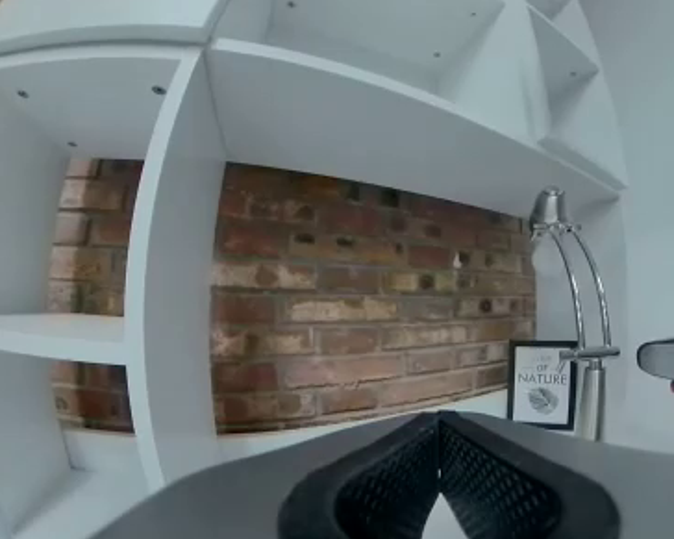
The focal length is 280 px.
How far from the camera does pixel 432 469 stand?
0.088 m

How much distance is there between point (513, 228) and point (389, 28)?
57.0 centimetres

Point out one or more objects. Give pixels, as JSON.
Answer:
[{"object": "lamp", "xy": [574, 275]}]

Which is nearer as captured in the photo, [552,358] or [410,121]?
[410,121]

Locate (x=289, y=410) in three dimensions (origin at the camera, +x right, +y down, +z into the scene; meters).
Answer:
(-0.095, 0.252, 0.496)

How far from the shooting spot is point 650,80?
26.8 centimetres

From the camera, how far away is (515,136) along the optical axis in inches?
11.19

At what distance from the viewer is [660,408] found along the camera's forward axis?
0.251 m

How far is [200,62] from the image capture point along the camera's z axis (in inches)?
8.66

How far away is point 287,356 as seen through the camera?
50.5 cm

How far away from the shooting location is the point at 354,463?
0.243 feet

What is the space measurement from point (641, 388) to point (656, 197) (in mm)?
378

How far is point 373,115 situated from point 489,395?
1.915ft

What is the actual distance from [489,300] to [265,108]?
604 millimetres

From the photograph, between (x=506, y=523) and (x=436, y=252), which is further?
(x=436, y=252)

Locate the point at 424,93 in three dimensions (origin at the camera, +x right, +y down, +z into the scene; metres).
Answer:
(0.083, -0.189, 0.258)

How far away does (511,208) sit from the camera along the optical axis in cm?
52.7

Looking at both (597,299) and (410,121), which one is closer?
(410,121)
